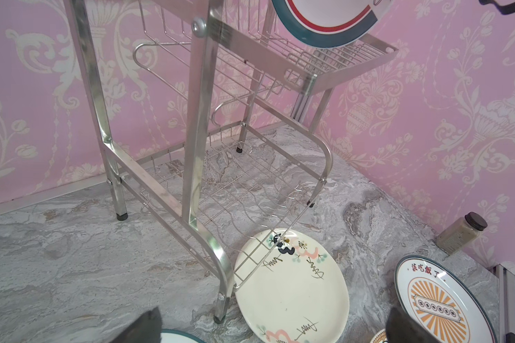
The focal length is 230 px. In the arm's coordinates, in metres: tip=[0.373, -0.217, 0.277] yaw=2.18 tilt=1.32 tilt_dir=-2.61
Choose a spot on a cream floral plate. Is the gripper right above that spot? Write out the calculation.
Cream floral plate: pixel (293, 300)
Where the gripper would land: below the picture
Error right in the picture ≈ 0.118 m
Error up in the picture ≈ 0.137 m
Picture right, in the arm's axes = (cos(yaw), sin(yaw)) = (cos(2.18), sin(2.18)) = (-0.572, 0.820)
Picture up, in the arm's axes = (-sin(yaw), cos(yaw)) = (-0.820, -0.572)
Move = error right × picture right + error up × picture up = 0.118 × (-0.572, 0.820) + 0.137 × (-0.820, -0.572) = (-0.180, 0.018) m
Goal = tip + move = (0.373, -0.217) + (-0.180, 0.018) = (0.193, -0.199) m
Length of the move = √((-0.180)² + 0.018²) = 0.181 m
Lined up (within 0.02 m)? 0.181 ≥ 0.02, so no
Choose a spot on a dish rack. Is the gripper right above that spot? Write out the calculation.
Dish rack: pixel (240, 188)
Where the gripper would land: below the picture
Error right in the picture ≈ 0.006 m
Error up in the picture ≈ 0.359 m
Picture right, in the arm's axes = (cos(yaw), sin(yaw)) = (cos(2.18), sin(2.18)) = (-0.572, 0.820)
Picture up, in the arm's axes = (-sin(yaw), cos(yaw)) = (-0.820, -0.572)
Move = error right × picture right + error up × picture up = 0.006 × (-0.572, 0.820) + 0.359 × (-0.820, -0.572) = (-0.298, -0.200) m
Goal = tip + move = (0.373, -0.217) + (-0.298, -0.200) = (0.075, -0.417) m
Length of the move = √((-0.298)² + (-0.200)²) = 0.359 m
Lined up (within 0.02 m)? 0.359 ≥ 0.02, so no
